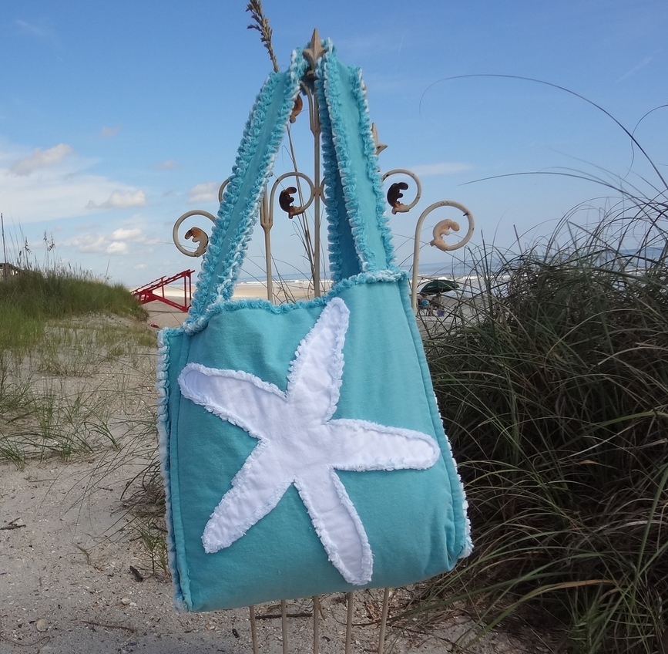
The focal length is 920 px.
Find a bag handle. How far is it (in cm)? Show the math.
Pixel: (340, 175)
Opposite edges: (196, 321), (358, 69)
Apparent size = sqrt((358 - 196)^2 + (321 - 69)^2) = 300 px
Physical size ≈ 39.9 cm
Depth = focal length * physical size / apparent size = 920 * 39.9 / 300 = 122.4 cm
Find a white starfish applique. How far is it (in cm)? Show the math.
Pixel: (303, 446)
Opposite edges: (250, 374), (361, 584)
Apparent size = sqrt((361 - 250)^2 + (584 - 374)^2) = 238 px
Physical size ≈ 29.1 cm
Depth = focal length * physical size / apparent size = 920 * 29.1 / 238 = 112.5 cm
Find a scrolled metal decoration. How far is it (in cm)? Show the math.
Pixel: (438, 237)
Opposite edges: (411, 303), (459, 203)
Apparent size = sqrt((459 - 411)^2 + (303 - 203)^2) = 111 px
Physical size ≈ 16.1 cm
Depth = focal length * physical size / apparent size = 920 * 16.1 / 111 = 133.4 cm
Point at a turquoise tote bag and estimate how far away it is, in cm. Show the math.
Pixel: (304, 396)
Opposite edges: (297, 597), (323, 42)
Apparent size = sqrt((323 - 297)^2 + (597 - 42)^2) = 556 px
Physical size ≈ 69.1 cm
Depth = focal length * physical size / apparent size = 920 * 69.1 / 556 = 114.3 cm
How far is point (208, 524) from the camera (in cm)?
113.4
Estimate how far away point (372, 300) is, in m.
1.175
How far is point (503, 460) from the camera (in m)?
1.775
